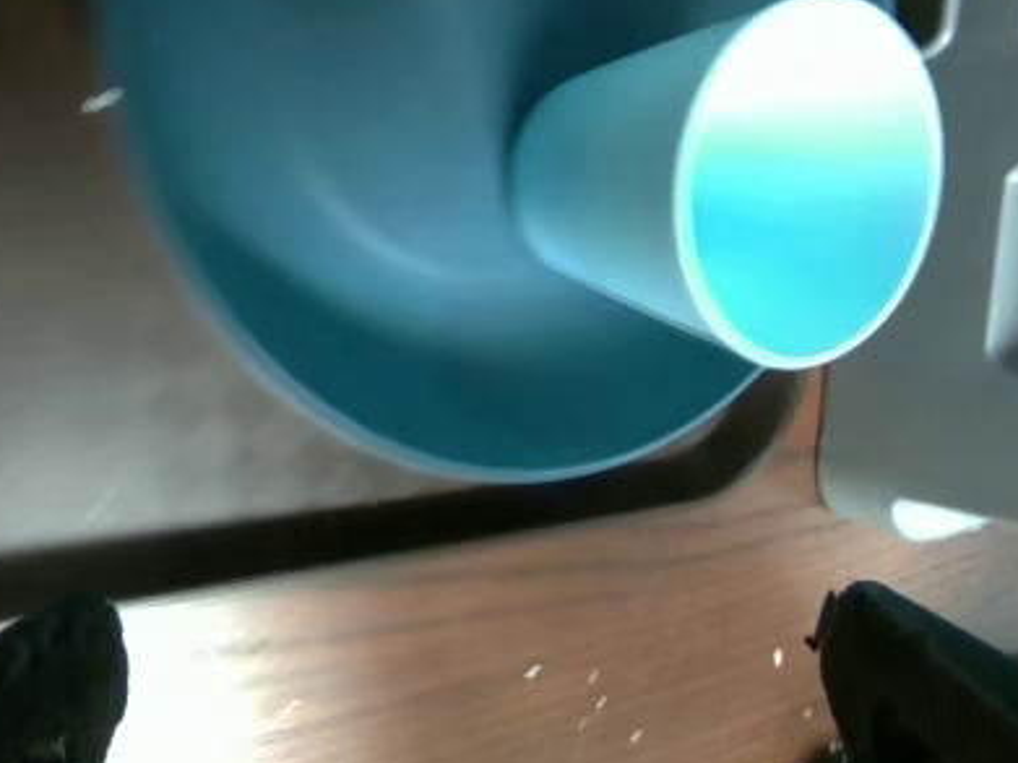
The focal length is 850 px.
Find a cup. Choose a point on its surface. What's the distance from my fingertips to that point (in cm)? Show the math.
Where the fingertips would meet: at (458, 632), depth ≈ 9.5 cm
Cup: at (730, 160), depth ≈ 22.2 cm
Ahead = object depth − fingertip depth = 22.2 − 9.5 = 12.7 cm
Right of the fingertips ≈ 7.0 cm
Down from the fingertips ≈ -7.9 cm
Straight-line distance = √(ahead² + right² + down²) = √(12.7² + 7.0² + (-7.9)²) = 16.5 cm
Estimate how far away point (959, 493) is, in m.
0.27
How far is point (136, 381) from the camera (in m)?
0.20
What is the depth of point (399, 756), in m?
0.26
